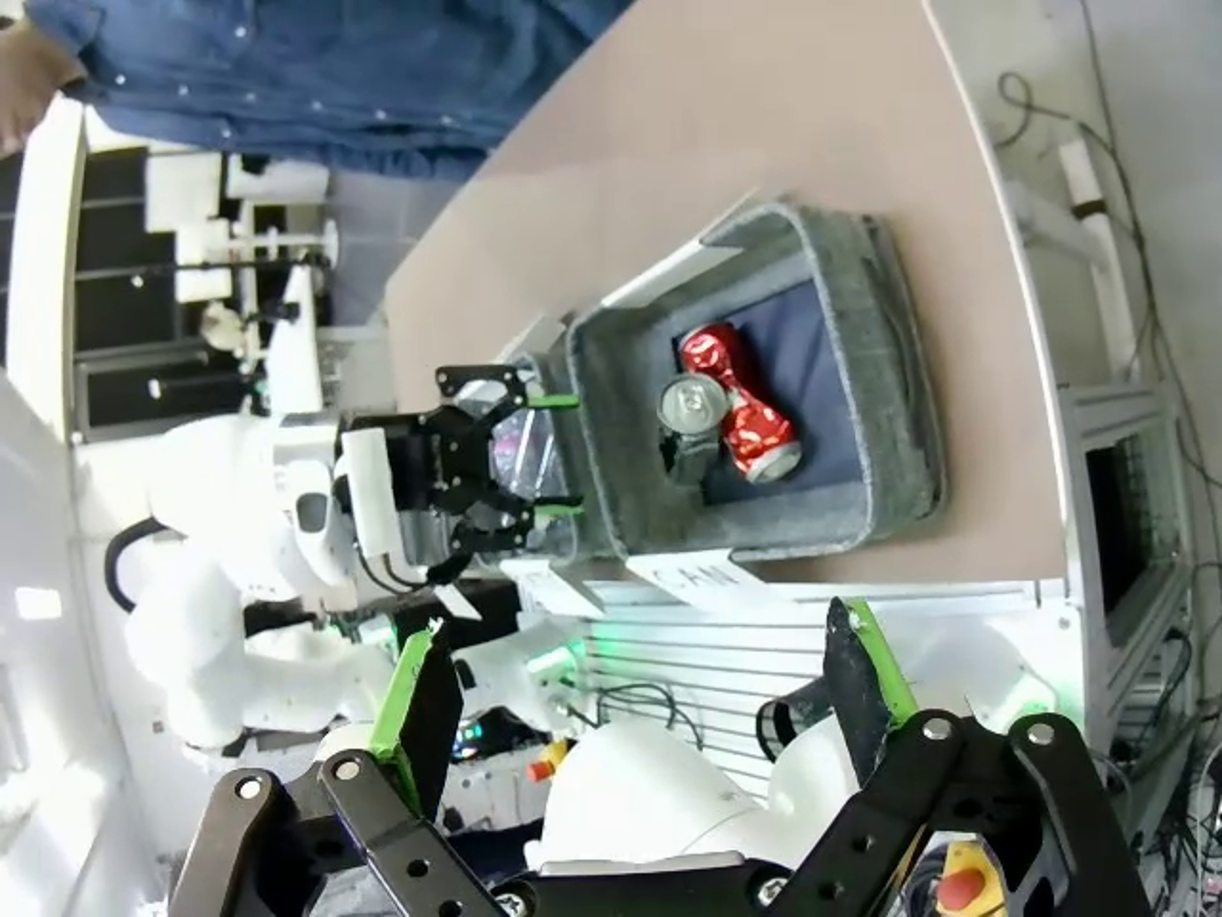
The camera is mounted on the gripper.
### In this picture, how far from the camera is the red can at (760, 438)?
about 20.9 inches

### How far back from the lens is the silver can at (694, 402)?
about 21.0 inches

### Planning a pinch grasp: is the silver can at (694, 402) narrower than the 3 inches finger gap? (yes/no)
yes

